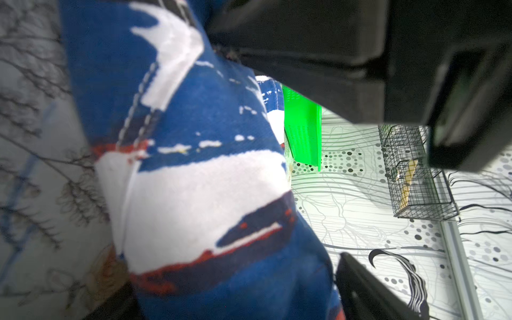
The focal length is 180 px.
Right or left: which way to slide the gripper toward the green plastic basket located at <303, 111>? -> right
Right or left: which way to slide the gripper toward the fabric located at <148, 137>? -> left
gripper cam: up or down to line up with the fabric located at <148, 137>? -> Go up.
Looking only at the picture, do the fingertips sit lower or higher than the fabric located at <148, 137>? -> In the picture, the fingertips appear lower than the fabric located at <148, 137>.
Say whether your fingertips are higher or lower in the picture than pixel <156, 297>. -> The fingertips are higher in the picture.
